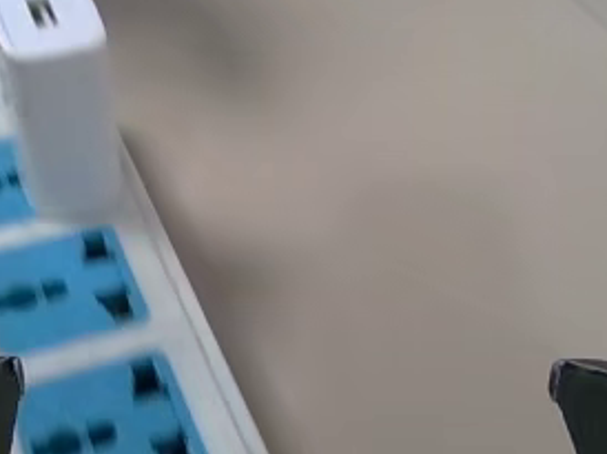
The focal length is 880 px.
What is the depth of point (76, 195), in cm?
22.2
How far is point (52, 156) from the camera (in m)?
0.21
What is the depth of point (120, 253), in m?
0.22
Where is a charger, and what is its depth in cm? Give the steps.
Position in the image: (45, 18)
Opposite edges: (14, 102), (107, 82)
Apparent size = sqrt((107 - 14)^2 + (102 - 82)^2) = 95 px
Real size ≈ 2.2 cm
Depth = focal length * real size / apparent size = 880 * 2.2 / 95 = 20.4 cm
